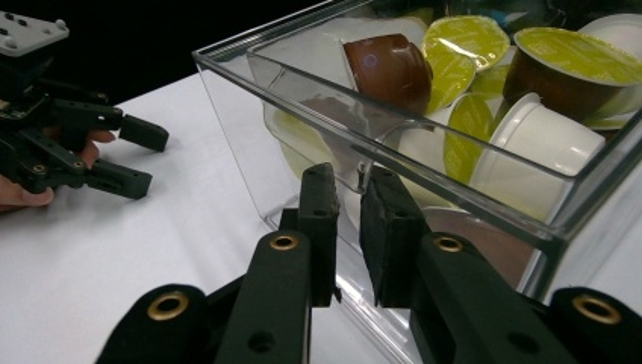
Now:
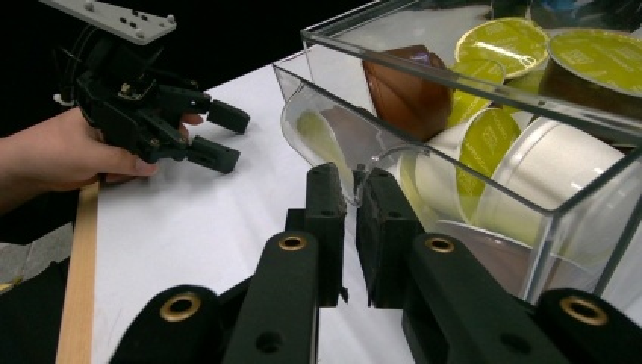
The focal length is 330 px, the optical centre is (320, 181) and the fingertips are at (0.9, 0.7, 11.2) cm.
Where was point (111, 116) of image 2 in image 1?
out of view
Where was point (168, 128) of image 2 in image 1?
[62, 151]
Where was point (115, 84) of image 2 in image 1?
out of view
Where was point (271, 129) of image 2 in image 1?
[194, 146]
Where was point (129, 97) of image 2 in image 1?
[7, 116]
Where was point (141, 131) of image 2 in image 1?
[20, 157]
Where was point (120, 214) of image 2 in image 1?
[7, 249]
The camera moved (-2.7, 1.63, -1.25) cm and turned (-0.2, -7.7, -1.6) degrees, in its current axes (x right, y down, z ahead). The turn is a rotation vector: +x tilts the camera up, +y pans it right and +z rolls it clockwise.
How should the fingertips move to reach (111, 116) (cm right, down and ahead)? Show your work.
Match in image 1: out of view, so can't triangulate
Depth ≈ 24.8 cm
Right of the camera ≈ -15.9 cm
Down from the camera ≈ -5.0 cm
Offset = (right, down, depth) - fingertips = (-15.9, -5.0, 24.8) - (0.9, 0.7, 11.2) = (-16.8, -5.7, 13.6) cm
Would closing now pinch that exact spot? no
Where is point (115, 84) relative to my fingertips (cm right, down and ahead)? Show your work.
Match in image 1: out of view, so can't triangulate
Depth ≈ 26.3 cm
Right of the camera ≈ -16.5 cm
Down from the camera ≈ -7.8 cm
Offset = (right, down, depth) - fingertips = (-16.5, -7.8, 26.3) - (0.9, 0.7, 11.2) = (-17.4, -8.5, 15.1) cm
Would closing now pinch that exact spot? no
